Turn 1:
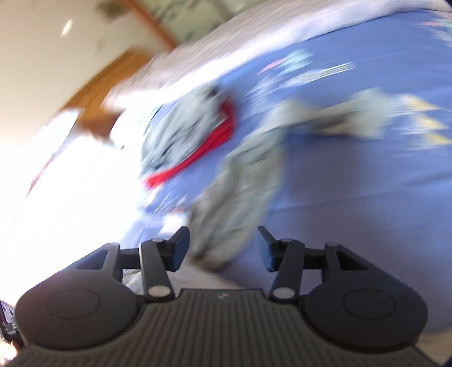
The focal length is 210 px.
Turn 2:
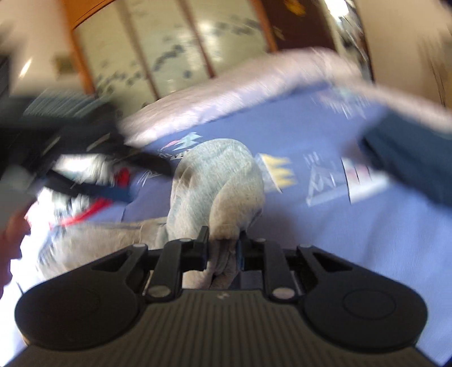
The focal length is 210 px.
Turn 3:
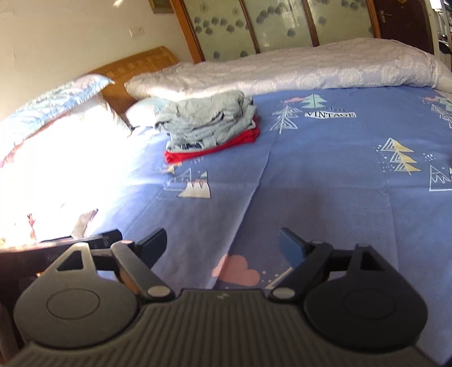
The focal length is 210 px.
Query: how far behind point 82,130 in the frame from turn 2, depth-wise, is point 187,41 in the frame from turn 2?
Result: 1672 mm
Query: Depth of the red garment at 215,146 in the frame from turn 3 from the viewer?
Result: 573 mm
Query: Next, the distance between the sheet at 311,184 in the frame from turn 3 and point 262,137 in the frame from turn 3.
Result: 240 mm
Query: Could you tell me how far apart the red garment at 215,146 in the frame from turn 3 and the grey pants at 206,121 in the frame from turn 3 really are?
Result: 75 mm
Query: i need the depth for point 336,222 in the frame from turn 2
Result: 226 mm
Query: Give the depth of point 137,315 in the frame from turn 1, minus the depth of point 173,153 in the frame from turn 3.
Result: -550 mm
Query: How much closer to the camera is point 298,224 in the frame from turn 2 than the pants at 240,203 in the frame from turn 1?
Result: 62 mm
